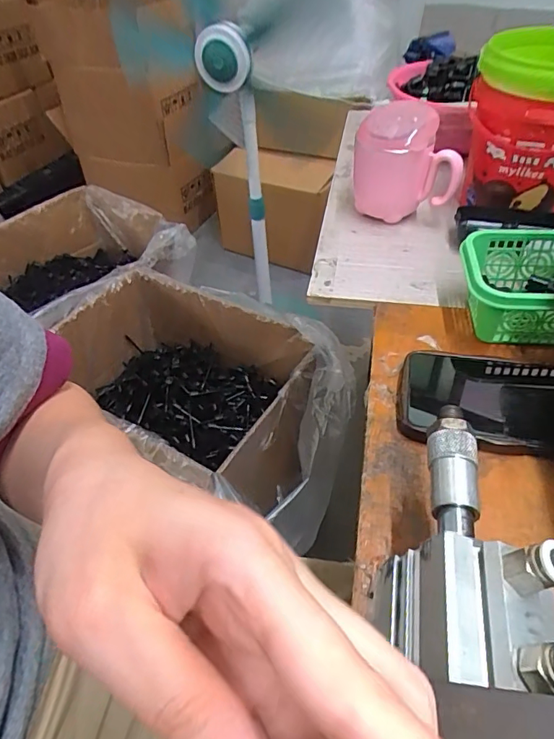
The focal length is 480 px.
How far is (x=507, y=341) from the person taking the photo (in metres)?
0.382

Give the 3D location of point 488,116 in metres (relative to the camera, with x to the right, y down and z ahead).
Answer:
(0.203, -0.243, 0.458)

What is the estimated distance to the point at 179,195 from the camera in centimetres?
182.9

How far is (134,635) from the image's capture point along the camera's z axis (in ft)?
0.366

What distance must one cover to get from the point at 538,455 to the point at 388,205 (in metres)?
0.311

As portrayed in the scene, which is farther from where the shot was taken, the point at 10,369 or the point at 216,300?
the point at 216,300

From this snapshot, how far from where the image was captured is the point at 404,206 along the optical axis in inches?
19.62

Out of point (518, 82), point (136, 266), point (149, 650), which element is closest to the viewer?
point (149, 650)

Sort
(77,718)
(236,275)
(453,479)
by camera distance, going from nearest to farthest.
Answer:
(453,479), (77,718), (236,275)

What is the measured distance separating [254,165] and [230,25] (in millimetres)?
294

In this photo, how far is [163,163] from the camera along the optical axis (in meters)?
1.723

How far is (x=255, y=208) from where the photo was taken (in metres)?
1.179

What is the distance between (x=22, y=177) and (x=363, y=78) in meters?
1.582

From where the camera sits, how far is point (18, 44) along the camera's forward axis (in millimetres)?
1897

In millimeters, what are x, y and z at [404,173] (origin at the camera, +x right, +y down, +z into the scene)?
(124, -191, 466)

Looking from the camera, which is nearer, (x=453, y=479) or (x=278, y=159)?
(x=453, y=479)

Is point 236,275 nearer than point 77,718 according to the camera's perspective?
No

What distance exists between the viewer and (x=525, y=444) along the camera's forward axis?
306 millimetres

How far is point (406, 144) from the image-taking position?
0.447 metres

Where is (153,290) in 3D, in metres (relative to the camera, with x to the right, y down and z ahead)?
(-0.244, -0.156, 0.952)

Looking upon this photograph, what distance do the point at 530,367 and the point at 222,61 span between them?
0.808m

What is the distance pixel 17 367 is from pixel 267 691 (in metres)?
0.201

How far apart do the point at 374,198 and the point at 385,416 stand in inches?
10.92
